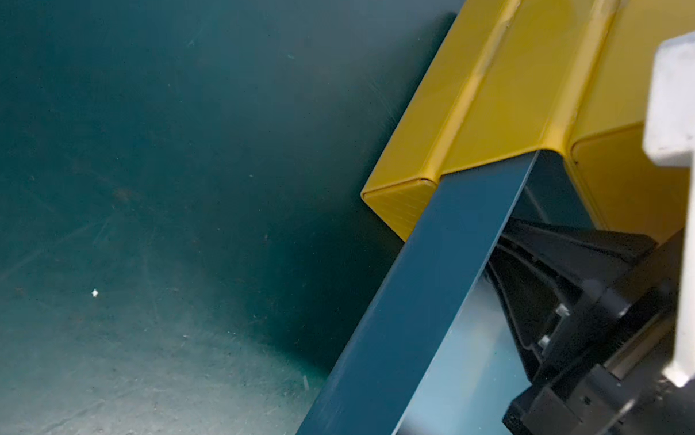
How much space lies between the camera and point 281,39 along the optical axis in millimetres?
252

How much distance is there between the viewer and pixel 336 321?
25.9 centimetres

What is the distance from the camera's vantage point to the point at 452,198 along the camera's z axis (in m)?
0.186

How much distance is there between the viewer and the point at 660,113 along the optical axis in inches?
3.54

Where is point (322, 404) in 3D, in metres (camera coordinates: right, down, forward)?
(-0.011, 0.080, 0.170)

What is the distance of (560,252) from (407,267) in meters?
0.068

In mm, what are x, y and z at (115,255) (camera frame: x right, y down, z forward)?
(-109, 18, 199)

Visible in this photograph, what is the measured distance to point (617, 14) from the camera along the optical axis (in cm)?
17.5

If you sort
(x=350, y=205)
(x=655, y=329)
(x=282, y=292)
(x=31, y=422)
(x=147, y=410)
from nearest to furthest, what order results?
(x=655, y=329) < (x=31, y=422) < (x=147, y=410) < (x=282, y=292) < (x=350, y=205)

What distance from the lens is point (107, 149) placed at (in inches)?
7.95

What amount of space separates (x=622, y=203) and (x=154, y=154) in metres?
0.224

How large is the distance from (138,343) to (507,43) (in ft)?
0.837

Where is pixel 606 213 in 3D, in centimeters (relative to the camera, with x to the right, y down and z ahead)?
(12.2, -0.2, 16.7)

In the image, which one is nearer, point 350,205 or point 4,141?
point 4,141

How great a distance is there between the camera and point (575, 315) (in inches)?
5.01

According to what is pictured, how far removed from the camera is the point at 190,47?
225 millimetres

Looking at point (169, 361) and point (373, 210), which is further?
point (373, 210)

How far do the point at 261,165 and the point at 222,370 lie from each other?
0.366 ft

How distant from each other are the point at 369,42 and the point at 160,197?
170 millimetres

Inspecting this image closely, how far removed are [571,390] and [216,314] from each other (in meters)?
0.180

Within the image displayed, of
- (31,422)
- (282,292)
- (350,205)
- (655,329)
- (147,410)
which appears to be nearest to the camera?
(655,329)

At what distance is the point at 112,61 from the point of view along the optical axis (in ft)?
0.678

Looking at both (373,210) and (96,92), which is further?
(373,210)
